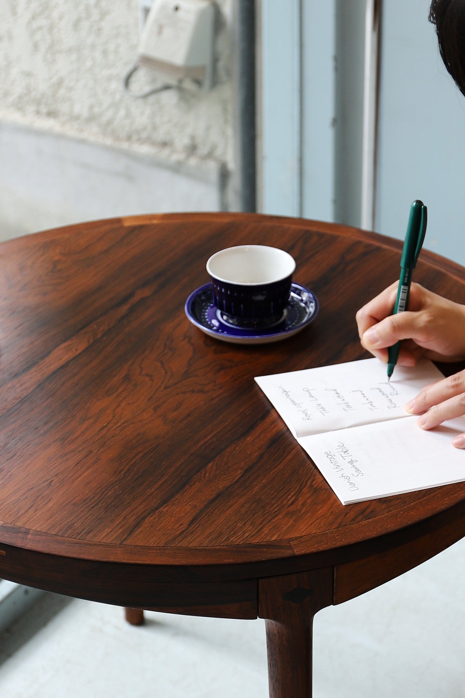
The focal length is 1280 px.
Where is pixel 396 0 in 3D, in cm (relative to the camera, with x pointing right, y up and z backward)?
(25, 53, -193)

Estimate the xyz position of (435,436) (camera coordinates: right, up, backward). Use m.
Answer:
(0.17, -0.07, -1.08)

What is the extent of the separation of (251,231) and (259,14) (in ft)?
2.38

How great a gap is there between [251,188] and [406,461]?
1.18 m

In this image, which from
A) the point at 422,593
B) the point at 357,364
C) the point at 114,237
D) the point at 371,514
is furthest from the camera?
the point at 422,593

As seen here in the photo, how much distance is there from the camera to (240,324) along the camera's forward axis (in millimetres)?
1207

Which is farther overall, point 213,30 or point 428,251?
point 213,30

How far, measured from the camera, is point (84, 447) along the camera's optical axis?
1.06 m

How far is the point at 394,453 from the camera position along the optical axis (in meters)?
1.05

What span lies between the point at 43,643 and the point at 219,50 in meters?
0.95

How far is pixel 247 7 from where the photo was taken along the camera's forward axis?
2.01 m

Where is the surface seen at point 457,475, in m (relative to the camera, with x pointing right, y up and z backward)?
(0.18, -0.10, -1.02)

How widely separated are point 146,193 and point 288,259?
95cm

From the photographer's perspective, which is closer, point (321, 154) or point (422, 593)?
point (422, 593)

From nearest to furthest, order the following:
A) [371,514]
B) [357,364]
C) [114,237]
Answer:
[371,514]
[357,364]
[114,237]

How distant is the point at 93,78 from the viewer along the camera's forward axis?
207 centimetres

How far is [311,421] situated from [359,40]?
3.50ft

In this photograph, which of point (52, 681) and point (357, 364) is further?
point (52, 681)

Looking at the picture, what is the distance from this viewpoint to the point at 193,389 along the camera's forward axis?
114 cm

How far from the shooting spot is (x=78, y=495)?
1003 mm

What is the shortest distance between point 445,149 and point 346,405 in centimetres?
97

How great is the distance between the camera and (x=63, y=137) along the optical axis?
6.81ft

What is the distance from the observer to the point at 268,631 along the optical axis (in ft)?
3.27
